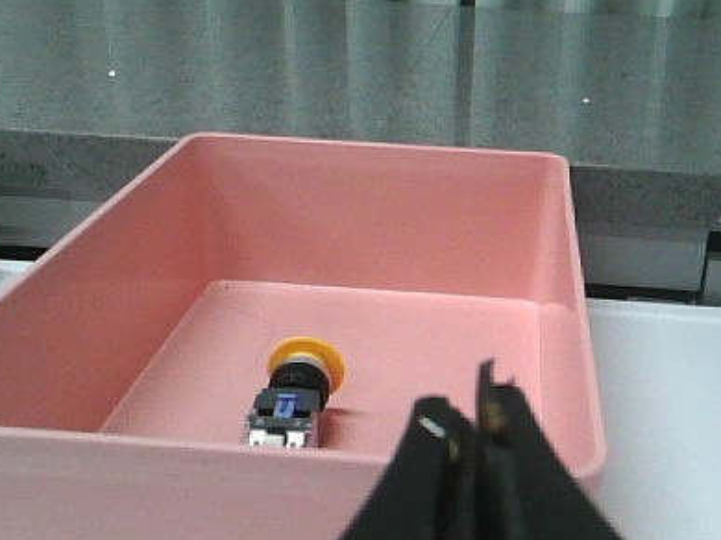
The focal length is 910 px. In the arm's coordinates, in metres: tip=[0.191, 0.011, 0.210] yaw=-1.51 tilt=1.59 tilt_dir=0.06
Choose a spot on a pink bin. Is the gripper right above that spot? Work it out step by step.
Pink bin: at (93, 511)
Going straight down, the gripper lands: below the picture
Gap right in the picture ≈ -0.119 m
Gap up in the picture ≈ 0.147 m
Picture right, in the arm's axes = (cos(yaw), sin(yaw)) = (cos(-1.51), sin(-1.51)) = (0.061, -0.998)
Picture up, in the arm's axes = (-sin(yaw), cos(yaw)) = (0.998, 0.061)
Move = gap right · picture right + gap up · picture up = -0.119 · (0.061, -0.998) + 0.147 · (0.998, 0.061) = (0.139, 0.128) m
New position = tip + move = (0.191, 0.011) + (0.139, 0.128) = (0.330, 0.139) m
Length of the move = √(0.139² + 0.128²) = 0.189 m
Lined up (within 0.02 m)? 0.189 ≥ 0.02, so no
